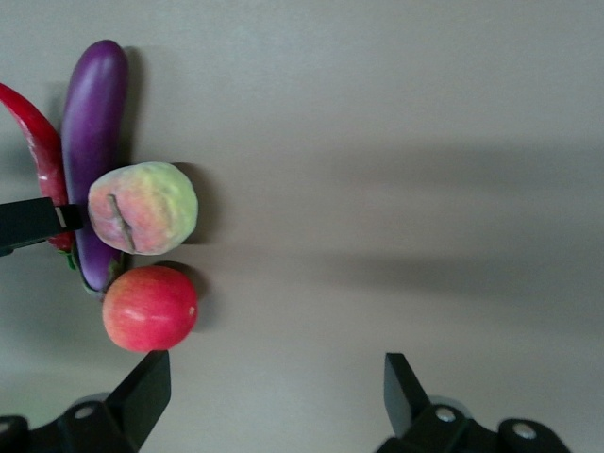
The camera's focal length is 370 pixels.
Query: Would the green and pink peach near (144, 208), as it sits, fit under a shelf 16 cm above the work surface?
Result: Yes.
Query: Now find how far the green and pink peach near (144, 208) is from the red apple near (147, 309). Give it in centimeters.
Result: Estimated: 9.1 cm.
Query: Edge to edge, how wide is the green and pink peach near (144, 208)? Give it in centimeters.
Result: 7.9 cm wide.
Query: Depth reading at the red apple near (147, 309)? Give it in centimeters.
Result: Looks like 29.9 cm.
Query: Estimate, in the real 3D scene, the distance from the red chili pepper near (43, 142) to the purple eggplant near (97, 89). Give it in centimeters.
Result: approx 7.7 cm
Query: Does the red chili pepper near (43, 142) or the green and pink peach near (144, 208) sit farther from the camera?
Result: The red chili pepper, I'd say.
